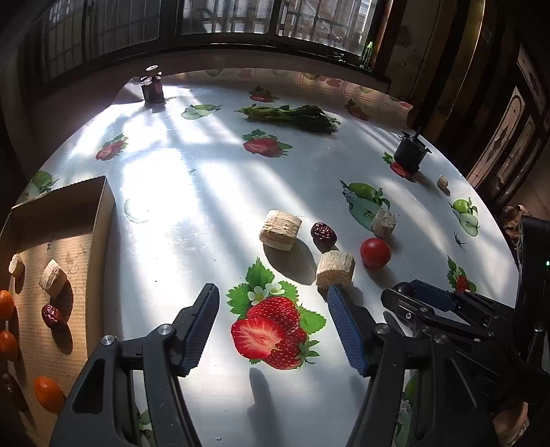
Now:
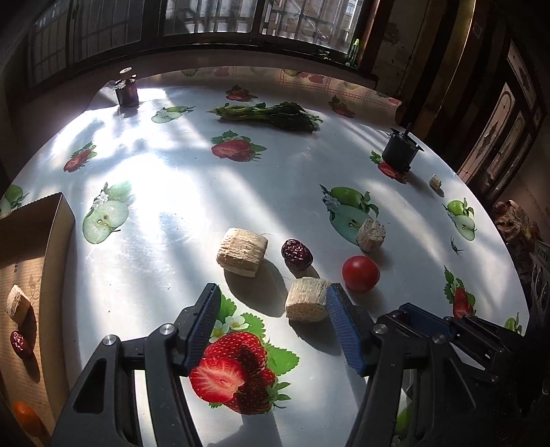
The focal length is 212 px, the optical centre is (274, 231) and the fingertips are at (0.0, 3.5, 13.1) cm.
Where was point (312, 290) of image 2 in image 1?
[338, 260]
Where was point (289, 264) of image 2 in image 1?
[317, 243]
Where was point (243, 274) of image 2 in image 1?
[281, 248]
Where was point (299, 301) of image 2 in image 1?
[328, 268]
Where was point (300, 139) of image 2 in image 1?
[321, 139]
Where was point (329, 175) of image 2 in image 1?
[347, 172]
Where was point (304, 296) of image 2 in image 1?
[332, 264]
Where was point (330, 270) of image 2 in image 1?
[350, 249]
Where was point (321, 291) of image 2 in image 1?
[346, 261]
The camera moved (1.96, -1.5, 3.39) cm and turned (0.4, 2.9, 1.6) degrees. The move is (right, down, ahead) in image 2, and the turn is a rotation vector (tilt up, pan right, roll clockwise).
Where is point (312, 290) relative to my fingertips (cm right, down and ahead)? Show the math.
Same point in image 1: (338, 260)
Lens distortion: small
Corrected for the turn = (338, 260) rotated by (-0.4, -2.9, -1.6) degrees = (327, 259)
Disparity in y = 259 − 290 = -31 px
Pixels from centre = 259 − 231 = 28 px
Depth = (focal length × move down − pixels from centre × move ahead) / disparity = (212 × (-1.5) − 28 × 3.39) / (-31) = (-318 − 94.92) / (-31) = -412.92 / (-31) = 13.3 cm
Right of the camera ≈ 2.5 cm
Down from the camera ≈ 3.9 cm
Offset = (right, down, depth) − fingertips = (2.5, 3.9, 13.3) − (0.0, 3.5, 13.1) = (2.5, 0.4, 0.2) cm
Would closing now pinch that exact spot? maybe
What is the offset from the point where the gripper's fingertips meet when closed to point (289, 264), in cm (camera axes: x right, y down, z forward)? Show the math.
Same point in image 1: (317, 243)
Lens distortion: small
Corrected for the turn = (317, 243) rotated by (-0.4, -2.9, -1.6) degrees = (306, 243)
Disparity in y = 243 − 264 = -21 px
Pixels from centre = 243 − 231 = 12 px
Depth = (focal length × move down − pixels from centre × move ahead) / disparity = (212 × (-1.5) − 12 × 3.39) / (-21) = (-318 − 40.68) / (-21) = -358.68 / (-21) = 17.1 cm
Right of the camera = (x − centre x) × depth / focal length = (289 − 274) × 17.1 / 212 = 1.2 cm
Down from the camera = (y − centre y) × depth / focal length = (264 − 231) × 17.1 / 212 = 2.7 cm
Offset = (right, down, depth) − fingertips = (1.2, 2.7, 17.1) − (0.0, 3.5, 13.1) = (1.2, -0.8, 4.0) cm
Would closing now pinch that exact spot? no
